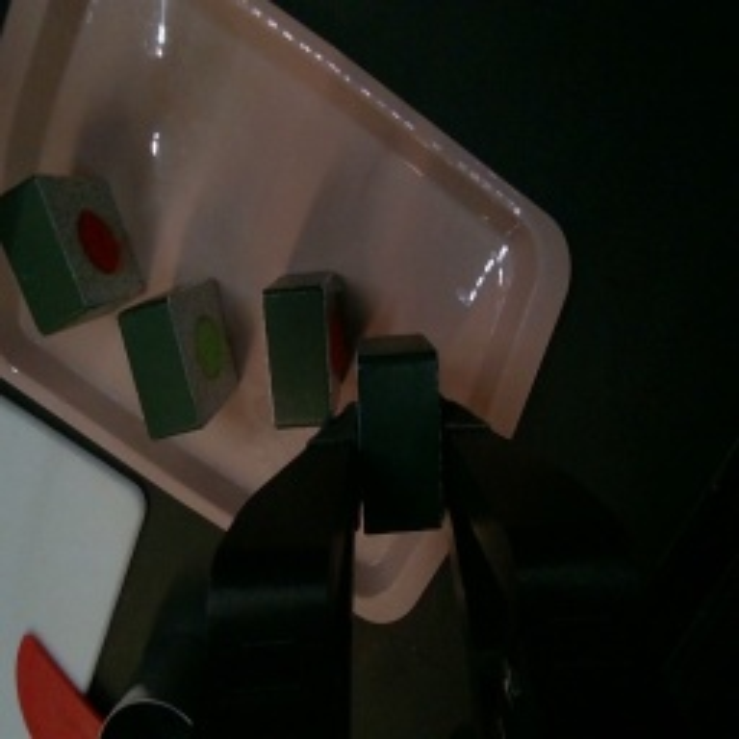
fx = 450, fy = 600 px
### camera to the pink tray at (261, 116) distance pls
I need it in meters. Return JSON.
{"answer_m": 0.173}

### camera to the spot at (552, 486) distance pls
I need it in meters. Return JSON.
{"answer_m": 0.087}

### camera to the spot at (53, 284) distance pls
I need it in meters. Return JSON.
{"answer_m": 0.150}

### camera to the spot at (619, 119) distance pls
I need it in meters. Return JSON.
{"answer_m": 0.166}

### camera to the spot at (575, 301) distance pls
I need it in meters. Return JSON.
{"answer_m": 0.178}

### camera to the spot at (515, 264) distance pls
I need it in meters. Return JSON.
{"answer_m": 0.175}

